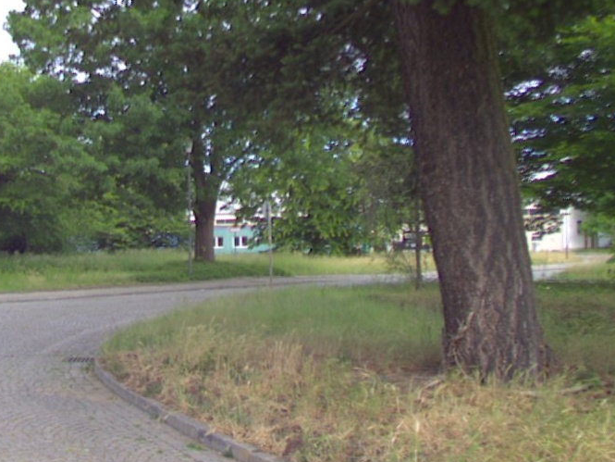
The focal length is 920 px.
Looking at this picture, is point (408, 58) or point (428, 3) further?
point (408, 58)

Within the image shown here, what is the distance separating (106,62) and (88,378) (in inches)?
1009

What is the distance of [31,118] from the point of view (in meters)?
30.3

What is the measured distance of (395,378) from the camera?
24.3 feet

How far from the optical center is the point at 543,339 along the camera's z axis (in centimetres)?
723

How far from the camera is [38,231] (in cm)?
5348

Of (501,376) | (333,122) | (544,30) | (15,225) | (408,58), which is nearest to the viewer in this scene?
(544,30)

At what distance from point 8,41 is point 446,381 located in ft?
117

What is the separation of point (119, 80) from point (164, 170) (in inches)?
159

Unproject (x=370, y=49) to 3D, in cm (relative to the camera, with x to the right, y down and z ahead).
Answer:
(52, -157, 861)

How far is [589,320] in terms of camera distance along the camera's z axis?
889cm

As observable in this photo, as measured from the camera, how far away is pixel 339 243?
216 feet

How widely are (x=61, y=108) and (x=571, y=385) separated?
29.1 metres

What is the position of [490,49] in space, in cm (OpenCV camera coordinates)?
(128, -129, 729)

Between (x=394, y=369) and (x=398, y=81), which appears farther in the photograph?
(x=398, y=81)

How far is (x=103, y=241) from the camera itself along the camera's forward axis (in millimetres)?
71753

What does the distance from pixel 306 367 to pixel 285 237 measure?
5623cm

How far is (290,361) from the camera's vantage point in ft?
29.5

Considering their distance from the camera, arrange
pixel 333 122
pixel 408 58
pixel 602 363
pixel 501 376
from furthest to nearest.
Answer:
pixel 333 122 → pixel 408 58 → pixel 602 363 → pixel 501 376

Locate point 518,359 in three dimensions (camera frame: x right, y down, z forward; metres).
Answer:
(1.43, 0.88, 7.13)

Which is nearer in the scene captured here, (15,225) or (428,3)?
(428,3)

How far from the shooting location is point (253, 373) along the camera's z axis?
8.31m

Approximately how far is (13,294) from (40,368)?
1640 centimetres
